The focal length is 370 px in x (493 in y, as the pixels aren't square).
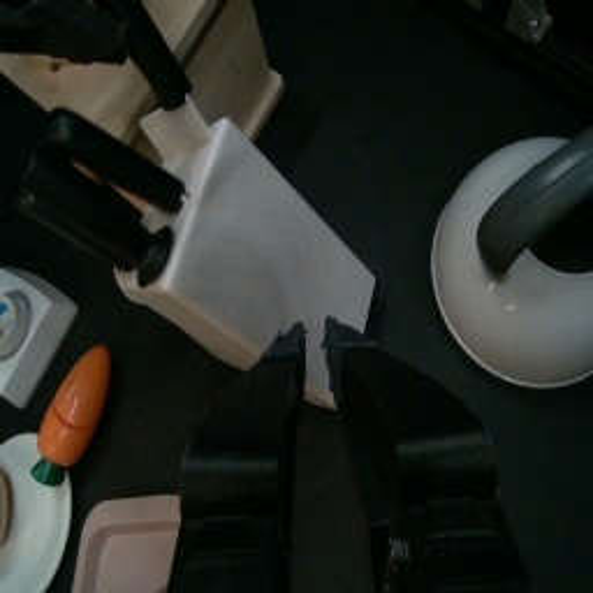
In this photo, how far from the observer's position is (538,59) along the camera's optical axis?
291 mm

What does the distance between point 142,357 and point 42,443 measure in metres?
0.09

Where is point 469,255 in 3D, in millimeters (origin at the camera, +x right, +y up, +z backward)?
(112, 20, -234)

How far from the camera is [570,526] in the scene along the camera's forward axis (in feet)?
0.70

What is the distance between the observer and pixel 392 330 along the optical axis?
0.27 metres

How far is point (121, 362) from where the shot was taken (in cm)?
32.0

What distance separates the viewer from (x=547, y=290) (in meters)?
0.21

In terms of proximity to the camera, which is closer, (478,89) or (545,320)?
(545,320)

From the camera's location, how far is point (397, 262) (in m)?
0.28

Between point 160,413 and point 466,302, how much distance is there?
9.49 inches

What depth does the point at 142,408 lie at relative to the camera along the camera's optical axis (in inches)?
11.94

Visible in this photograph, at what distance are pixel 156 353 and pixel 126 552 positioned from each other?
0.12 metres

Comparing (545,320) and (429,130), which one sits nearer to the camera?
(545,320)

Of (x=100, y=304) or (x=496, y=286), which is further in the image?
(x=100, y=304)

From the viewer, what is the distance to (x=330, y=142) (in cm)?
32.4

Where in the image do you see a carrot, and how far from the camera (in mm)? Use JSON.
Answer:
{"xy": [82, 401], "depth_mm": 283}

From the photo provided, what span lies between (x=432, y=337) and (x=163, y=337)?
0.723 ft

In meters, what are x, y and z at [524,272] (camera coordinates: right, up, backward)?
(0.135, 0.011, -0.213)
